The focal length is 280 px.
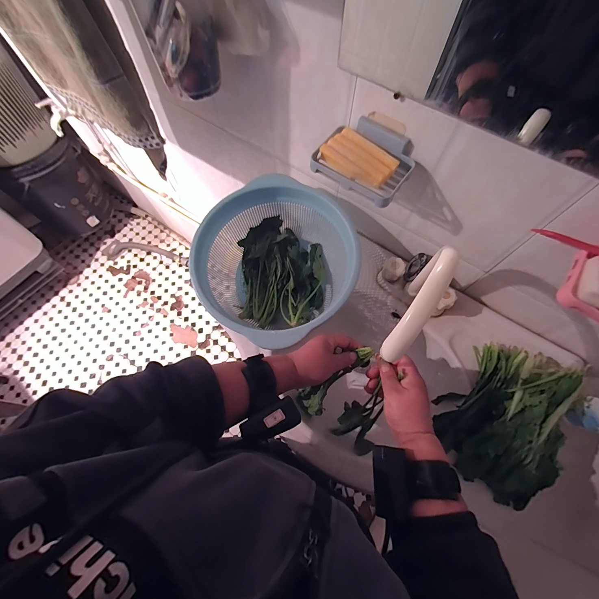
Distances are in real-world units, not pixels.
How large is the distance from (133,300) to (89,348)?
297 mm

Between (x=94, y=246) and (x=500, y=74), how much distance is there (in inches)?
73.74

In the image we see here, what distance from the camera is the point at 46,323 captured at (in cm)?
140.2

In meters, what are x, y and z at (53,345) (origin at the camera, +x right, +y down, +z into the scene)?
(-1.191, 0.223, 1.360)

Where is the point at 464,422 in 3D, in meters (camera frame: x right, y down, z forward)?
(0.269, 0.201, 0.458)

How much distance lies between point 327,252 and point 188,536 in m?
0.51

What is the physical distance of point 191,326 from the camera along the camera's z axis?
1396mm

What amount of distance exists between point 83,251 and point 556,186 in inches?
76.47

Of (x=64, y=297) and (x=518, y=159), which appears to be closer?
(x=518, y=159)

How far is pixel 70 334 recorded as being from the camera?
1.38 m

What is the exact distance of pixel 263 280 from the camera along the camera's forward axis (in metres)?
0.57

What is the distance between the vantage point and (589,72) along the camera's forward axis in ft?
1.64

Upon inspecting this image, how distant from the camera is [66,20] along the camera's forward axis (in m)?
0.33

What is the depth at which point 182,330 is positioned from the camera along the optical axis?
1.39 m

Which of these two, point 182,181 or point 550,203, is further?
point 182,181

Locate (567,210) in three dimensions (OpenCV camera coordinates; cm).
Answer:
(31.8, -10.5, 33.3)

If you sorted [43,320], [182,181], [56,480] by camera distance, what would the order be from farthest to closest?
[43,320], [182,181], [56,480]

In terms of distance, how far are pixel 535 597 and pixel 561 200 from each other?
0.55 meters

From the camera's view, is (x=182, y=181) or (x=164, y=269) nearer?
(x=182, y=181)

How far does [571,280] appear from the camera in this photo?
31.9 centimetres

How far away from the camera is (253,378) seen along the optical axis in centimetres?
34.7

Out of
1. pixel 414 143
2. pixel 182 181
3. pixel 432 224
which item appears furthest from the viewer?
pixel 182 181

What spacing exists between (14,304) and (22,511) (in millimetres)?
1680
